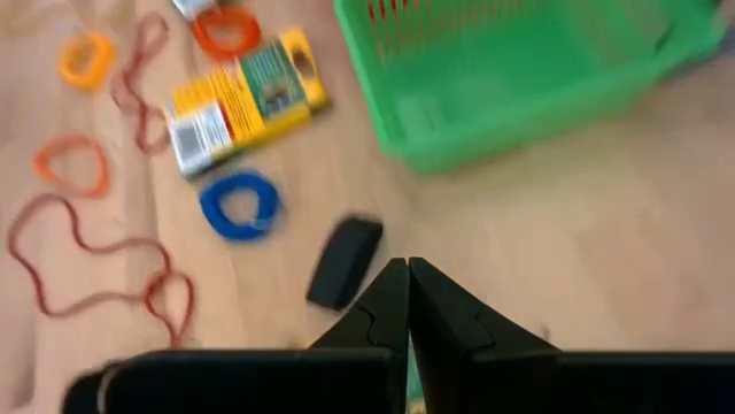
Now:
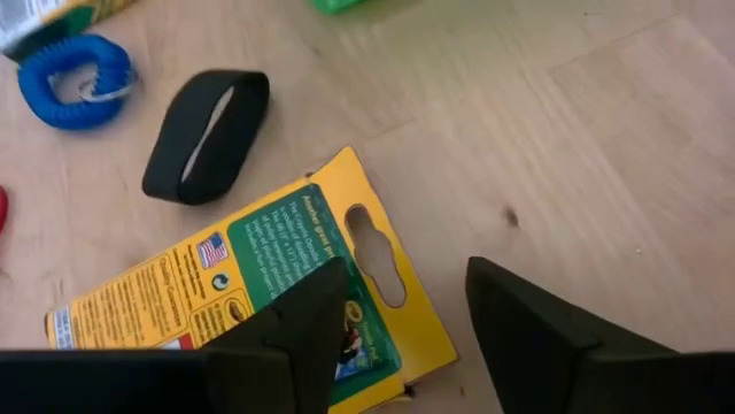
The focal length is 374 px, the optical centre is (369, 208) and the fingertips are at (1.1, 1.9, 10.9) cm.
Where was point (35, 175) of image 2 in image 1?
[209, 270]
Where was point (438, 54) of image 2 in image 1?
[499, 212]
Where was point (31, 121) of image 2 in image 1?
[205, 228]
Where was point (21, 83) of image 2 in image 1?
[202, 203]
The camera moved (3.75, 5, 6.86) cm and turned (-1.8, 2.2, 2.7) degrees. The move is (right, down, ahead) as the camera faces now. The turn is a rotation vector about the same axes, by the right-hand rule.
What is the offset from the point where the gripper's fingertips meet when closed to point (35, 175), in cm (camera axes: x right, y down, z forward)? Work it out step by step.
Same point in image 1: (209, 270)
Lens distortion: small
With the camera's turn undone = (209, 270) rotated by (1.8, -2.2, -2.7) degrees = (195, 267)
Parallax in x = 195 - 35 = 160 px
Pixels from centre = 195 - 369 = -174 px
Depth = (focal length · move right - pixels from centre · move ahead) / parallax = (374 · 3.75 - (-174) · 6.86) / 160 = (1402.5 - (-1193.64)) / 160 = 2596.14 / 160 = 16.2 cm
Right of the camera ≈ -14.7 cm
Down from the camera ≈ -1.5 cm
From the fingertips = (right, down, depth) - fingertips = (-14.7, -1.5, 16.2) - (1.1, 1.9, 10.9) = (-15.8, -3.4, 5.3) cm
Between the fingers? no
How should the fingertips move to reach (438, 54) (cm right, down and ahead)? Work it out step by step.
Same point in image 1: (499, 212)
Lens distortion: small
With the camera's turn undone = (499, 212) rotated by (1.8, -2.2, -2.7) degrees = (483, 195)
Parallax in y = 195 - 54 = 141 px
Pixels from centre = 195 - 208 = -13 px
Depth = (focal length · move down - pixels from centre · move ahead) / parallax = (374 · 5 - (-13) · 6.86) / 141 = (1870 - (-89.18)) / 141 = 1959.18 / 141 = 13.9 cm
Right of the camera = (x - centre x) · depth / focal length = (438 - 369) · 13.9 / 374 = 2.6 cm
Down from the camera = (y - centre y) · depth / focal length = (54 - 208) · 13.9 / 374 = -5.7 cm
From the fingertips = (right, down, depth) - fingertips = (2.6, -5.7, 13.9) - (1.1, 1.9, 10.9) = (1.5, -7.6, 3.0) cm
Between the fingers? no
